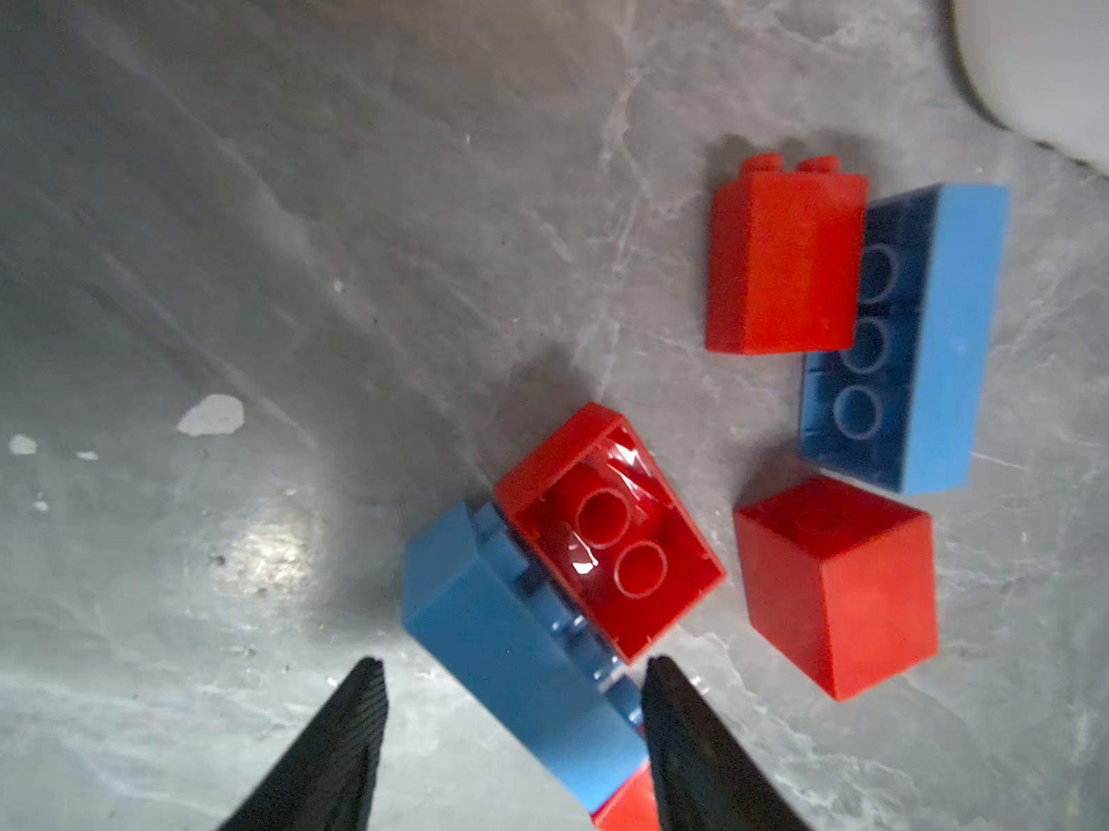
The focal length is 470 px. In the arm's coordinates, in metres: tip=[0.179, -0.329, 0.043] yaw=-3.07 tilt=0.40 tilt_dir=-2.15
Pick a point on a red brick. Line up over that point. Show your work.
Red brick: pixel (606, 555)
Going straight down, the gripper lands at: (528, 679)
Gap right in the picture ≈ 0.021 m
Gap up in the picture ≈ 0.019 m
Picture right, in the arm's axes = (cos(yaw), sin(yaw)) = (cos(-3.07), sin(-3.07)) = (-0.997, -0.072)
Picture up, in the arm's axes = (-sin(yaw), cos(yaw)) = (0.072, -0.997)
Move = gap right × picture right + gap up × picture up = 0.021 × (-0.997, -0.072) + 0.019 × (0.072, -0.997) = (-0.020, -0.020) m
Target = tip + move = (0.179, -0.329) + (-0.020, -0.020) = (0.159, -0.349) m
Length of the move = √((-0.020)² + (-0.020)²) = 0.028 m
Lined up before the move (within 0.02 m)? 0.028 ≥ 0.02, so no
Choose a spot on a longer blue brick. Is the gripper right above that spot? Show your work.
Longer blue brick: pixel (911, 344)
Going straight down, the gripper lands at: (528, 679)
Gap right in the picture ≈ 0.090 m
Gap up in the picture ≈ 0.064 m
Picture right, in the arm's axes = (cos(yaw), sin(yaw)) = (cos(-3.07), sin(-3.07)) = (-0.997, -0.072)
Picture up, in the arm's axes = (-sin(yaw), cos(yaw)) = (0.072, -0.997)
Move = gap right × picture right + gap up × picture up = 0.090 × (-0.997, -0.072) + 0.064 × (0.072, -0.997) = (-0.085, -0.070) m
Target = tip + move = (0.179, -0.329) + (-0.085, -0.070) = (0.094, -0.399) m
Length of the move = √((-0.085)² + (-0.070)²) = 0.110 m
Lined up (within 0.02 m)? 0.110 ≥ 0.02, so no
